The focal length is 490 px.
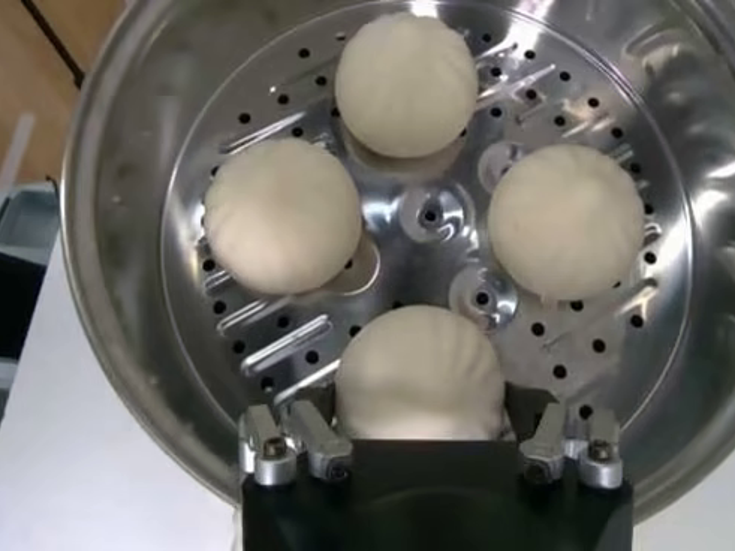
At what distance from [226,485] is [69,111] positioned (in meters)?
1.50

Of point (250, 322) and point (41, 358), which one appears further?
point (41, 358)

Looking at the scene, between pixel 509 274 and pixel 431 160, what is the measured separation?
0.08 metres

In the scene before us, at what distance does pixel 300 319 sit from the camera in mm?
253

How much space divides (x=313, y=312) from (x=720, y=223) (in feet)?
0.67

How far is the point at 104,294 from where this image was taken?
19.2 cm

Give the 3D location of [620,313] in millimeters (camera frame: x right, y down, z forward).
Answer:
(130, 20, 243)

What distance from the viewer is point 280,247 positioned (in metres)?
0.23

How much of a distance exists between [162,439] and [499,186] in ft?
0.60

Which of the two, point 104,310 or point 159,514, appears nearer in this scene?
point 104,310

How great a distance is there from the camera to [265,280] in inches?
9.25

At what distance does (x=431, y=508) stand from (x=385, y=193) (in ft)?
0.58

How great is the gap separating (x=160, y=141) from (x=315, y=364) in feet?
0.45

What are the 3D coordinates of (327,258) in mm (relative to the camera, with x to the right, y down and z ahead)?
(-19, -8, 234)

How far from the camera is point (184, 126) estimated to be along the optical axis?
267 mm

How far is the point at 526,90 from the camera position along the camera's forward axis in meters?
0.28

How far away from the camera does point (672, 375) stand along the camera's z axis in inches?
8.87

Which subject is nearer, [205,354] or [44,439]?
[205,354]

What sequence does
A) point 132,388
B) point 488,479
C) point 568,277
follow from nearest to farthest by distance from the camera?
point 488,479 → point 132,388 → point 568,277

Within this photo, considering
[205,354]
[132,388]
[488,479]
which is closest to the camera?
[488,479]

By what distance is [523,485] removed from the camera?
0.14m

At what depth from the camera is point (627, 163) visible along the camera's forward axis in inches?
10.35

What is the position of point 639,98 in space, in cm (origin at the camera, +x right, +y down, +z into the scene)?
(15.1, -9.8, 26.1)
